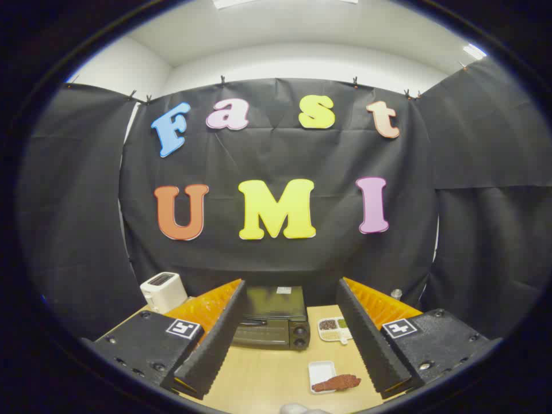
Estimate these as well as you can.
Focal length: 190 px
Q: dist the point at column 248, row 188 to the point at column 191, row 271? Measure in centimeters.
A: 54.3 cm
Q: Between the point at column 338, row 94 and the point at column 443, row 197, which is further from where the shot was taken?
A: the point at column 338, row 94
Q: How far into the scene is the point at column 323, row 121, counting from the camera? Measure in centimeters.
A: 80.6 cm
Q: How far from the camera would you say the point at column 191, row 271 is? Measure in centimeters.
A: 78.6 cm
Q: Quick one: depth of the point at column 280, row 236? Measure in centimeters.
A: 80.5 cm
